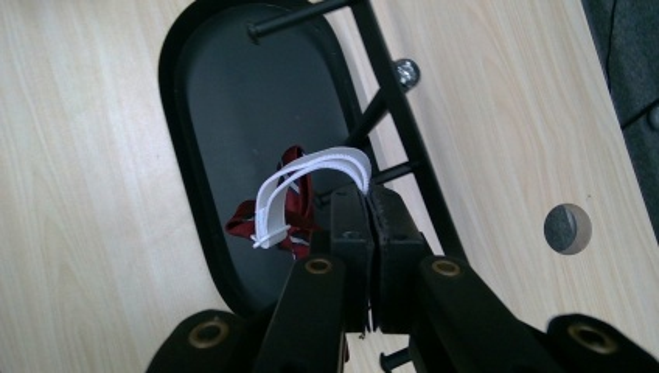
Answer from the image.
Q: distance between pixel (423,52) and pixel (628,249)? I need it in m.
0.279 meters
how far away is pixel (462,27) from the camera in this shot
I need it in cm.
32.3 centimeters
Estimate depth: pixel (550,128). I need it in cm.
32.7 centimeters
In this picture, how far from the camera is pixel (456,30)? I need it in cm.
32.2 centimeters
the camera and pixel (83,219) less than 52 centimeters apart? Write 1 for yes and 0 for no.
1
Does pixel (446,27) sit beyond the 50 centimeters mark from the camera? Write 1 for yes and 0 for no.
0
